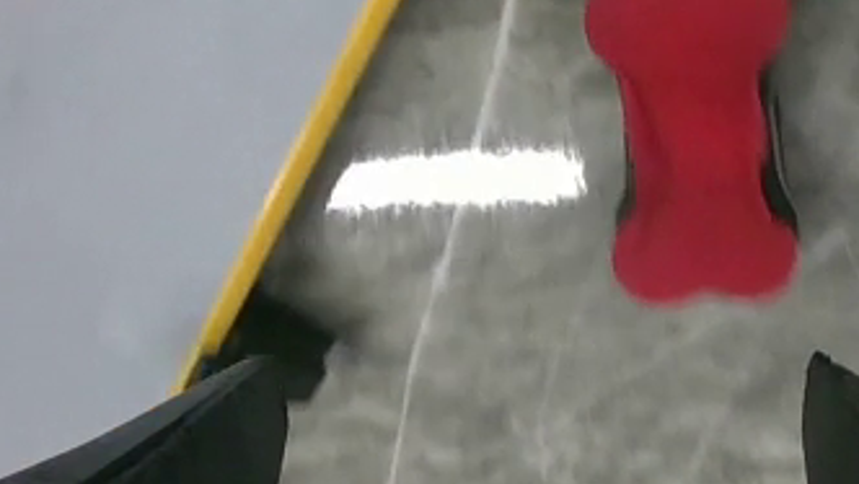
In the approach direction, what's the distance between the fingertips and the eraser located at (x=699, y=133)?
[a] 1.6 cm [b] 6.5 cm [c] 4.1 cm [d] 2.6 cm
b

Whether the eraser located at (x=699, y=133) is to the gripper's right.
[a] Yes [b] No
a

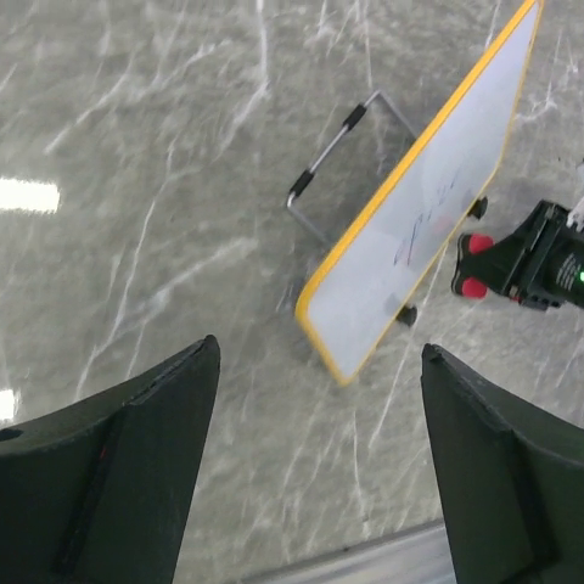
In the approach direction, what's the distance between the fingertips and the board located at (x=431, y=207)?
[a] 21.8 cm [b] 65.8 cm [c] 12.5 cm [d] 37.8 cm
a

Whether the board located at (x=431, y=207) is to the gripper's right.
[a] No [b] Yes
b

